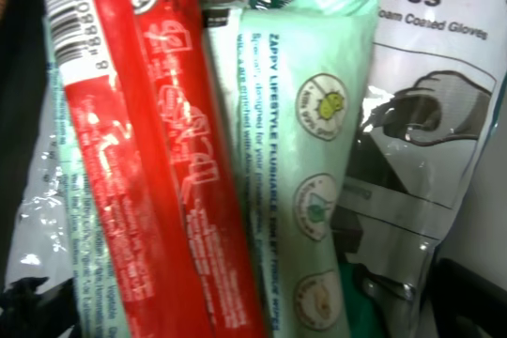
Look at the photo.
Sideways and up-down adjustment to point the claw at the green package at pixel column 304, row 46?
A) right: 0.007 m / down: 0.067 m
B) right: 0.007 m / up: 0.067 m
B
